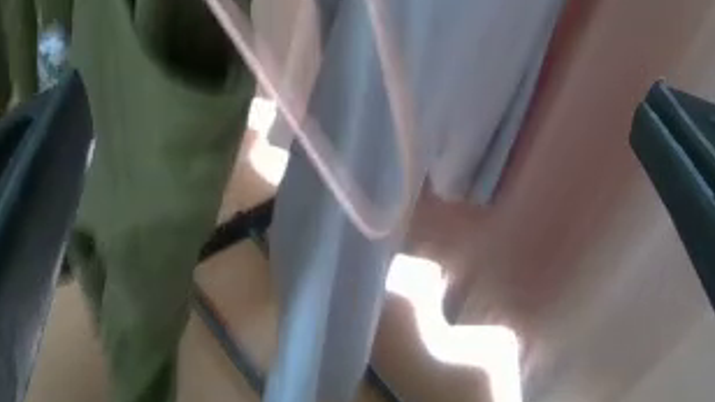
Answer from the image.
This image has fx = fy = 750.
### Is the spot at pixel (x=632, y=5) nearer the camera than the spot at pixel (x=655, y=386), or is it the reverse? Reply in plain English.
the spot at pixel (x=632, y=5)

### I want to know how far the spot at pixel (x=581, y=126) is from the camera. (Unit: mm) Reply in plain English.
870 mm or so.

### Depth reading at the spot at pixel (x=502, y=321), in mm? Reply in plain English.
It's about 1173 mm away.

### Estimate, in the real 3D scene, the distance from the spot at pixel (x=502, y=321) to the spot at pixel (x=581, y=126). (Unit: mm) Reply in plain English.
They're about 404 mm apart.

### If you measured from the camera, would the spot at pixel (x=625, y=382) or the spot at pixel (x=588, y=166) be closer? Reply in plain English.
I'd say the spot at pixel (x=588, y=166).

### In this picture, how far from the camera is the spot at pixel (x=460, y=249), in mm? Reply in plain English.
1149 mm from the camera.

